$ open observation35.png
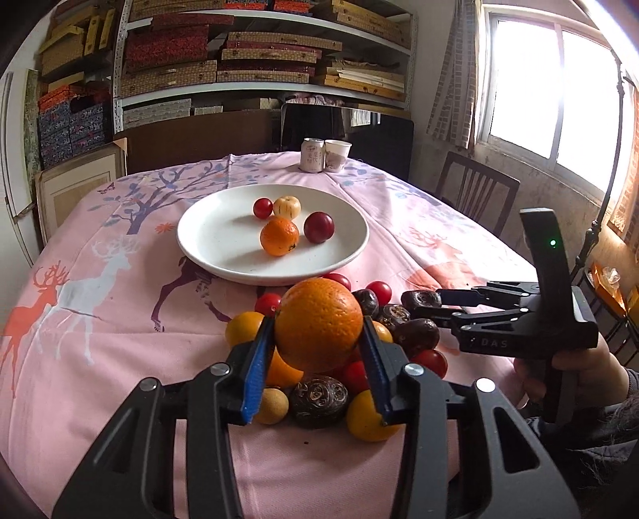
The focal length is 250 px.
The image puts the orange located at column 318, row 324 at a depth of 10.1 cm.
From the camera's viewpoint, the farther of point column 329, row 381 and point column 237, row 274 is point column 237, row 274.
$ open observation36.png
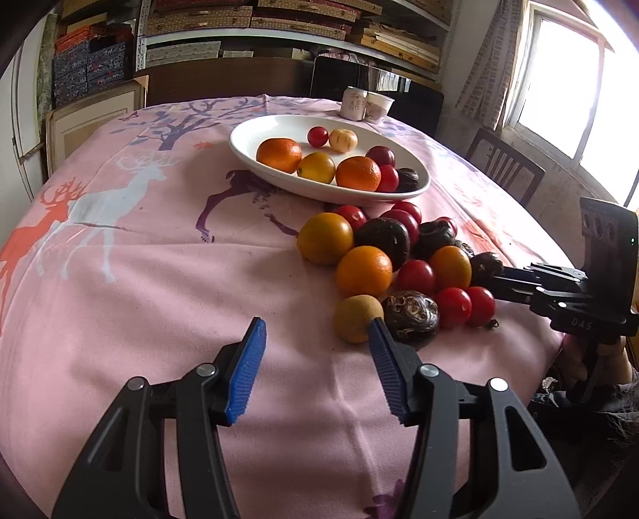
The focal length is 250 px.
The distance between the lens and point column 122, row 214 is 17.8 cm.
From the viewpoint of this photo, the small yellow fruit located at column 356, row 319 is 12.7 cm away.
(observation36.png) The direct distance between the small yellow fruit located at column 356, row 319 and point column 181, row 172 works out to 25.2 cm.
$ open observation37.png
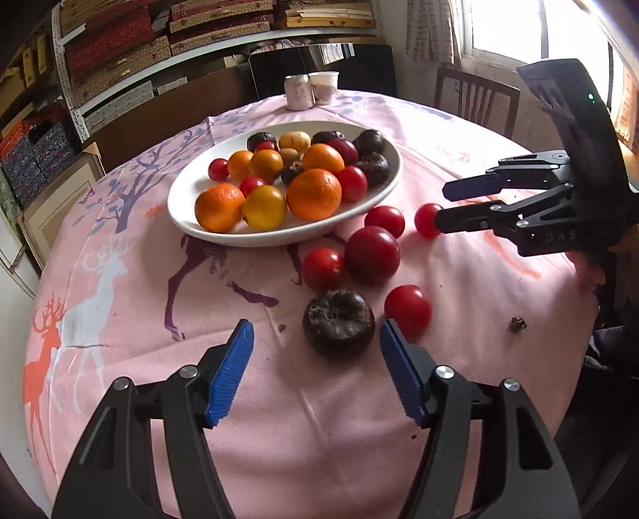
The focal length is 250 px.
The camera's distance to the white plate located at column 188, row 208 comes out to 22.6 cm.
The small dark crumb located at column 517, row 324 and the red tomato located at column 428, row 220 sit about 10.6 cm from each other.
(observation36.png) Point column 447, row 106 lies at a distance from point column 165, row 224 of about 190.8 cm.
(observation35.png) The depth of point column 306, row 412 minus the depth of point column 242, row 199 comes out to -25.6 cm.
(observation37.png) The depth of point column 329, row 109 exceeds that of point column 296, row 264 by 29.0 cm.
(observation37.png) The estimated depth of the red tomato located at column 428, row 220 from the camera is 17.9 cm.
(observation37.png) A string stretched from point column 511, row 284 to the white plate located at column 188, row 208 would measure 30.4 cm.
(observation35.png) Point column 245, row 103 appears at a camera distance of 116.8 cm.
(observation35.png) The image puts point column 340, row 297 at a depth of 11.0 cm.
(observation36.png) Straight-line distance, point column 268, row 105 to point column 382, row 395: 65.3 cm.
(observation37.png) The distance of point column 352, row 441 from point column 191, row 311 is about 14.4 cm.
